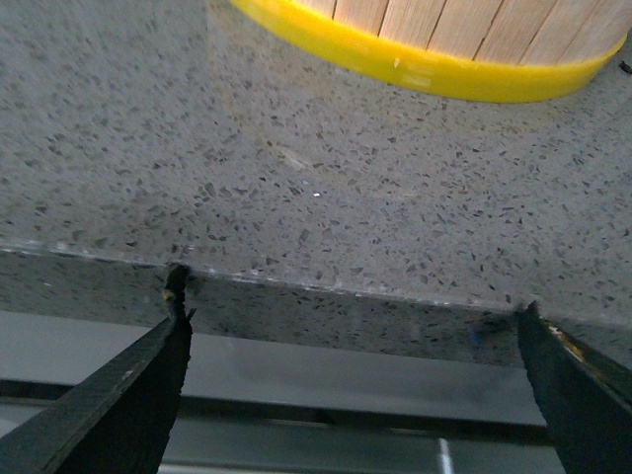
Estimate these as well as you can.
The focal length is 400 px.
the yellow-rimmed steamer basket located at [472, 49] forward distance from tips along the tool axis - 2.9 inches
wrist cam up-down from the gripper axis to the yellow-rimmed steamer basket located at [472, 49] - up by 2.3 inches
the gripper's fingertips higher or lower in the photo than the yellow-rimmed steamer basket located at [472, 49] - lower
